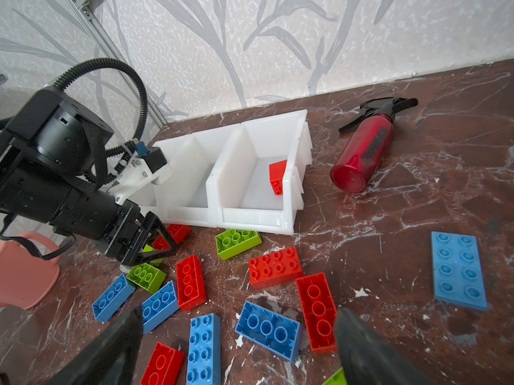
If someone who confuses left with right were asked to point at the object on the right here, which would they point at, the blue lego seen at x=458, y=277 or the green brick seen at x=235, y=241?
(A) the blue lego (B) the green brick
B
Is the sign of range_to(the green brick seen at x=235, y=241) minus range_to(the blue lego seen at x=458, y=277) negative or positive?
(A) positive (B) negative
A
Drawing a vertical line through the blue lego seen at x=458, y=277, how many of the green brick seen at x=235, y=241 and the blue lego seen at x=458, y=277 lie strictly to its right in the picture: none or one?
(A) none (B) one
A
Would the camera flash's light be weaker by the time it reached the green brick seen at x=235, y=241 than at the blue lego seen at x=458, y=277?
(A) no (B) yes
B
